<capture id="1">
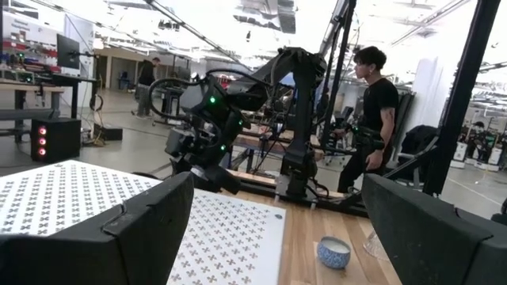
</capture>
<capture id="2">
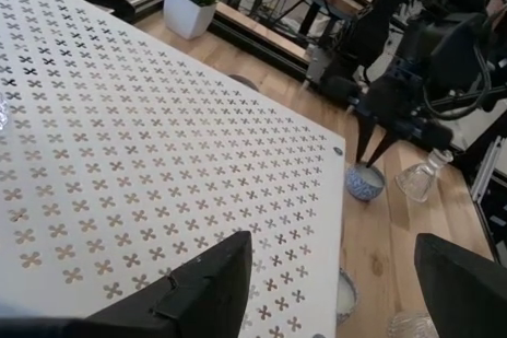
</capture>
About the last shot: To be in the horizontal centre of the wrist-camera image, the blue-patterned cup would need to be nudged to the left.
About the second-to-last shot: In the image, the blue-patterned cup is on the right.
